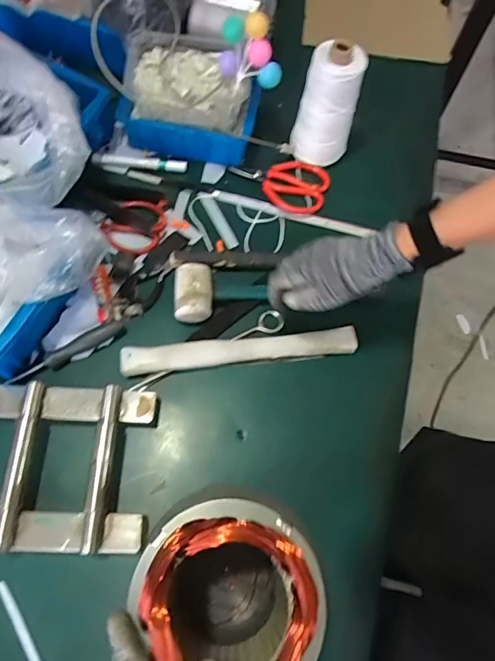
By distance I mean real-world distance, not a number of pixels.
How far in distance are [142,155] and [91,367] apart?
0.34m

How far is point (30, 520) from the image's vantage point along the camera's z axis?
479 millimetres

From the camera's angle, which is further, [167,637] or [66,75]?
[66,75]

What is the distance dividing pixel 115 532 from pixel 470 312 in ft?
4.20

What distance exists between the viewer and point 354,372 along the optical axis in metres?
0.58

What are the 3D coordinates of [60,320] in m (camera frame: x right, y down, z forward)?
(-0.248, -0.013, 0.596)

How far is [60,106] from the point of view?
0.53 m

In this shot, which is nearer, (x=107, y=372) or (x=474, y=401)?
(x=107, y=372)

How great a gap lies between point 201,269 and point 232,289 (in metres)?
0.05

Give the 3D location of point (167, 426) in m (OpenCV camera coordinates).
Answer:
(-0.097, 0.117, 0.551)

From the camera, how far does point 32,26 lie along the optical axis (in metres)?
0.67

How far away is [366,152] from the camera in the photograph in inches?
29.23

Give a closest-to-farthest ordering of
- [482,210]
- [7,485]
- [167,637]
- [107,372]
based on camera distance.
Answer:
1. [167,637]
2. [482,210]
3. [7,485]
4. [107,372]

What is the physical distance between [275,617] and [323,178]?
1.877 ft

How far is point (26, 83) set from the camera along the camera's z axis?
0.53 meters

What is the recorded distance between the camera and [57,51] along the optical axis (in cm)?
70.7

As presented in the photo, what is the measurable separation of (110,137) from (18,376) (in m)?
0.38

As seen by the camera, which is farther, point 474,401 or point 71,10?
point 474,401

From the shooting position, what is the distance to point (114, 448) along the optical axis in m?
0.51

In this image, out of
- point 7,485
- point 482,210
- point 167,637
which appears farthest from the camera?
point 7,485

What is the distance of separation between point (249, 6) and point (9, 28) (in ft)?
1.23

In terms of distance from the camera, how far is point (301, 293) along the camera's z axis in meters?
0.49

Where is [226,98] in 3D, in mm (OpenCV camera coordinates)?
(-29, -316, 615)
